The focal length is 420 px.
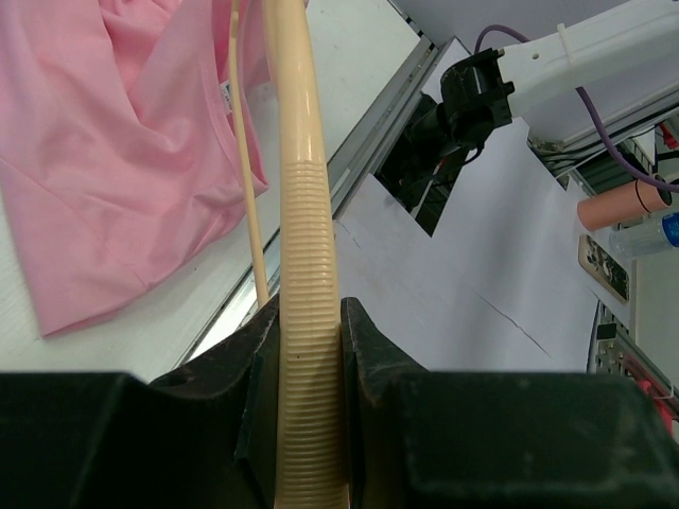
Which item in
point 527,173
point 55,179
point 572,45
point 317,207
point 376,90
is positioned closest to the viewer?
point 317,207

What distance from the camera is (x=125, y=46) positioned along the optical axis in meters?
0.39

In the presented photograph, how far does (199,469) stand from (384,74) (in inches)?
24.54

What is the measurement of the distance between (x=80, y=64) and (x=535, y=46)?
44.5cm

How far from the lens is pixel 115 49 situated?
1.253 ft

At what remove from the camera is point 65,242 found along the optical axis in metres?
0.31

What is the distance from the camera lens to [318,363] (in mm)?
110

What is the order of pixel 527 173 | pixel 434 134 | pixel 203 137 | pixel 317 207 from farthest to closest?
pixel 527 173
pixel 434 134
pixel 203 137
pixel 317 207

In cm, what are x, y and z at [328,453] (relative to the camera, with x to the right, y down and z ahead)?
(-0.1, 4.9, 10.5)

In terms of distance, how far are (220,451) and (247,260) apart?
33.7 centimetres

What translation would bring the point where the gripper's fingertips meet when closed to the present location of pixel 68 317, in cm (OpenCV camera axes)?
(-18.6, 2.6, 15.0)

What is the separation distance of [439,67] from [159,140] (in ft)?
1.62

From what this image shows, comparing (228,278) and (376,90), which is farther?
(376,90)

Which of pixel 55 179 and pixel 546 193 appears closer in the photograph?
pixel 55 179

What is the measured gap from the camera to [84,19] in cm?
37.2

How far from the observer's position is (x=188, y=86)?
0.37 m

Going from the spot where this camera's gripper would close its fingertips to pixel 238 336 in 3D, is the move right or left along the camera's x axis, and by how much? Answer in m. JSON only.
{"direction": "left", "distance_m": 0.018}

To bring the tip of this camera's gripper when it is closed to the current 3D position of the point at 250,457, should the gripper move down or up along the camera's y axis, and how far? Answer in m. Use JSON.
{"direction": "down", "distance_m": 0.020}

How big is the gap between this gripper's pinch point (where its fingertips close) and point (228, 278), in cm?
24.6

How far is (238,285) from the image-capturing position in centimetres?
38.2

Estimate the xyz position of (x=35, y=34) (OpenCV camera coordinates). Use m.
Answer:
(-0.248, -0.188, 0.346)

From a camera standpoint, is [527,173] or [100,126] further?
[527,173]

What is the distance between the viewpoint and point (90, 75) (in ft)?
1.19

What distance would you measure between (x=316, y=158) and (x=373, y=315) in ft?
1.14

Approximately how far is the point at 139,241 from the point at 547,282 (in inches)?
24.36

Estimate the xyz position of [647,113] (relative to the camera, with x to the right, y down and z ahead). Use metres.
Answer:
(0.510, -0.233, 0.664)

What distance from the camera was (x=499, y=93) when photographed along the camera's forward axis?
1.452ft
